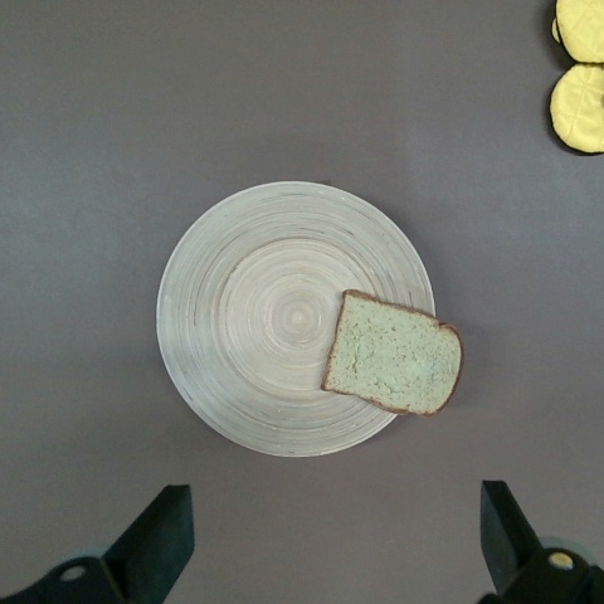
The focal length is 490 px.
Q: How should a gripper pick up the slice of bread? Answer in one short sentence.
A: Grip it lightly by its crust edges so the soft slice isn't squashed or torn.
Q: Across and up/down, how far is the plate at (293, 317) from where the TCP is pointing?
A: It needs 7.8cm to the left and 1.6cm up.
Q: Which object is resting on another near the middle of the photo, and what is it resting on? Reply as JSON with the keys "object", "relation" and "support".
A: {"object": "slice of bread", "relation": "on", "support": "round plate"}
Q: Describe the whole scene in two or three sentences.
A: A pale round plate with a swirled pattern sits on a plain grey surface, with a slice of bread lying partly over its lower right edge. Two yellow rounded objects are cut off at the top right corner. Dark gripper fingers reach in from the two bottom corners.
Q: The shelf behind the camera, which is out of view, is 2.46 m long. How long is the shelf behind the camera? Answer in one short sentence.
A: The shelf is 2.46 m long.
